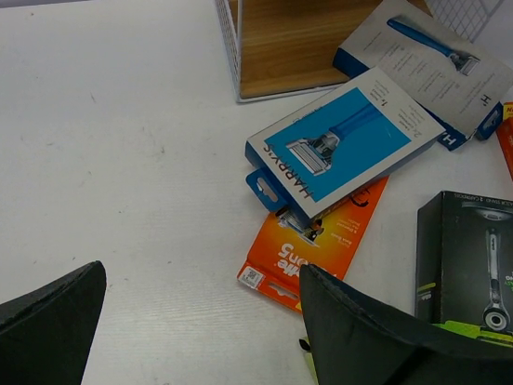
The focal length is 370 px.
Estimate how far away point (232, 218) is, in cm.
43.1
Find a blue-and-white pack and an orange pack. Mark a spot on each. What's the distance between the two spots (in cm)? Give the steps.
Blue-and-white pack: at (346, 139), depth ≈ 39.5 cm
Orange pack: at (284, 246), depth ≈ 39.2 cm
Gap in the image plane ≈ 13.4 cm
Depth gap = 39.5 - 39.2 = 0.3 cm
Total distance = √(gap in the image plane² + depth gap²) = √(13.4² + 0.3²) = 13.4 cm
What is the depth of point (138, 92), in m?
0.500
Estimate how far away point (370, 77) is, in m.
0.422
